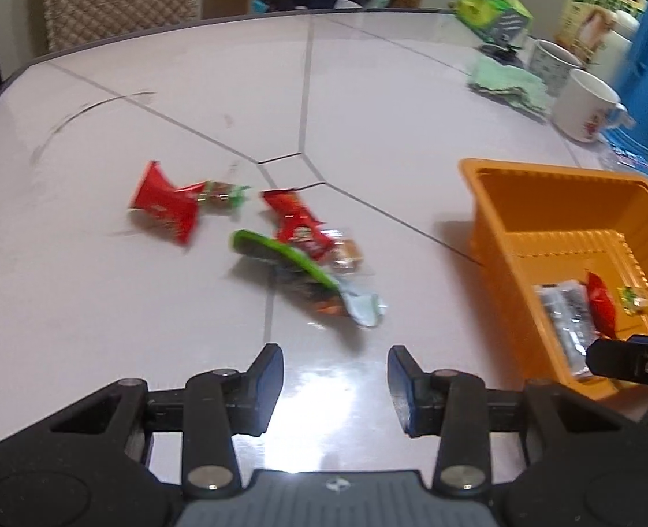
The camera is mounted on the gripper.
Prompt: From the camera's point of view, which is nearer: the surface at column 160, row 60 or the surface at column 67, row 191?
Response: the surface at column 67, row 191

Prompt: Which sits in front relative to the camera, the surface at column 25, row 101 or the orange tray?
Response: the orange tray

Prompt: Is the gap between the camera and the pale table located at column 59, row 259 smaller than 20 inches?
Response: yep

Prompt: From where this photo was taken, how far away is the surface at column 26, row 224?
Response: approximately 12.0 inches

